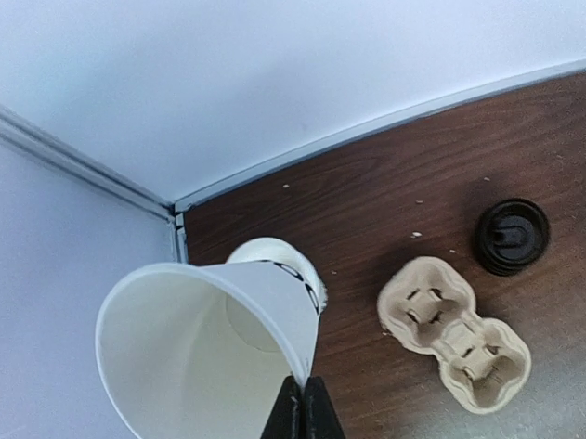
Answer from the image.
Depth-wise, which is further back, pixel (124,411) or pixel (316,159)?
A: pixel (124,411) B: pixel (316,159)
B

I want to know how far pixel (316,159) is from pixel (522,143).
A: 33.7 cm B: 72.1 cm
A

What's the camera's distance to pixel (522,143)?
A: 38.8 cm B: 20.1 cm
A

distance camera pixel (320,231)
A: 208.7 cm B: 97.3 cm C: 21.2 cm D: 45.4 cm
D

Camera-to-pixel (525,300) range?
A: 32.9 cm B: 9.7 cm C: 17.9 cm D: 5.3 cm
A

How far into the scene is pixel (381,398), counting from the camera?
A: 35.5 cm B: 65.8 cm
A

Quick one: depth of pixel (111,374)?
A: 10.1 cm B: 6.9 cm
A

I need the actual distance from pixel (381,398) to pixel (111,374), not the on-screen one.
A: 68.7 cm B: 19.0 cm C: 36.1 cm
C

